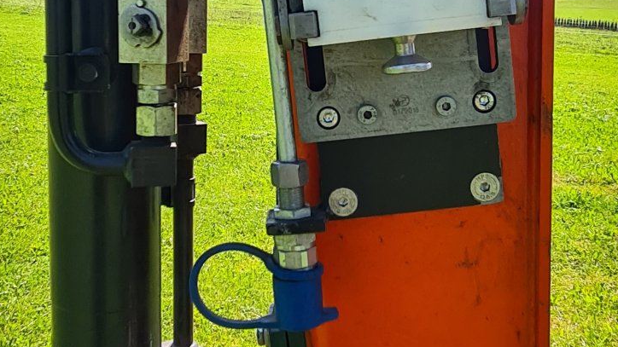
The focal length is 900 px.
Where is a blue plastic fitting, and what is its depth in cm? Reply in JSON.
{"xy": [286, 295], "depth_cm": 55.8}
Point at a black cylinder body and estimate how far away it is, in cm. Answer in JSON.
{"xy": [101, 118], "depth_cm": 60.7}
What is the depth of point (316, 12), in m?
0.526
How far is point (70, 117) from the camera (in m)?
0.606
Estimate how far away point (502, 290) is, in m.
0.615
